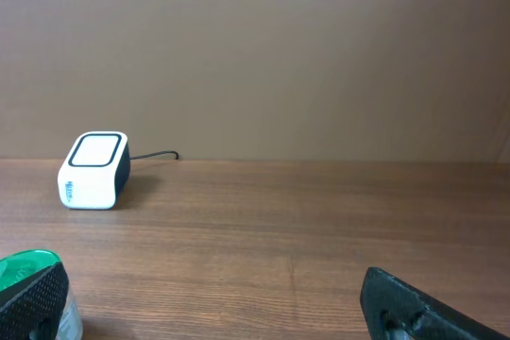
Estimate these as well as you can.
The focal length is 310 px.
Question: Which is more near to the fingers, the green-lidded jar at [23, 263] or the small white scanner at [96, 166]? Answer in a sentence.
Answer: Of the green-lidded jar at [23, 263] and the small white scanner at [96, 166], the fingers are closer to the green-lidded jar.

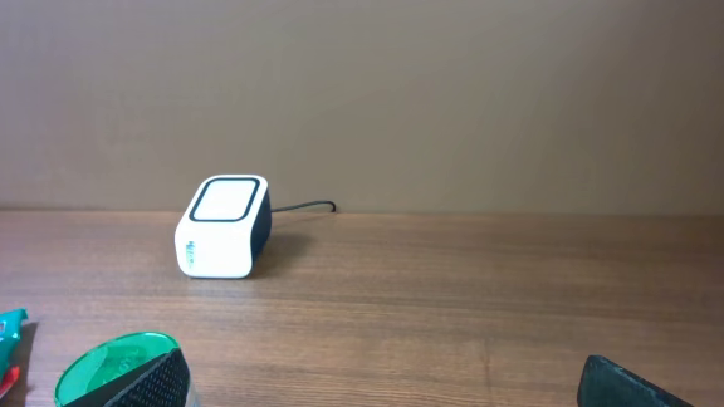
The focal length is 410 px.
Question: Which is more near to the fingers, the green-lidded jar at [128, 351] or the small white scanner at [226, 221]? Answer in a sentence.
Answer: Of the green-lidded jar at [128, 351] and the small white scanner at [226, 221], the fingers are closer to the green-lidded jar.

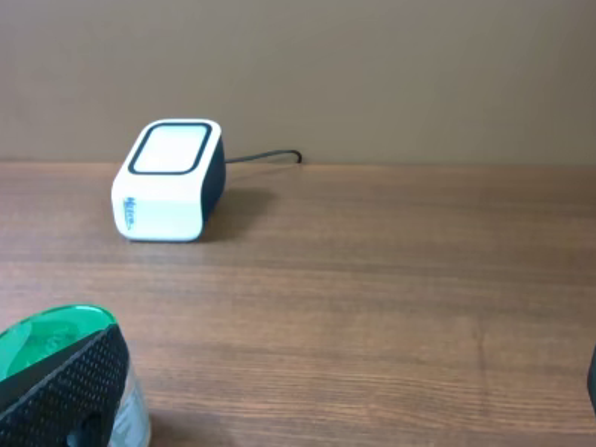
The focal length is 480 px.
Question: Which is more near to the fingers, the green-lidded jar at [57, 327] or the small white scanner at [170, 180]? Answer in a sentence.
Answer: Of the green-lidded jar at [57, 327] and the small white scanner at [170, 180], the fingers are closer to the green-lidded jar.

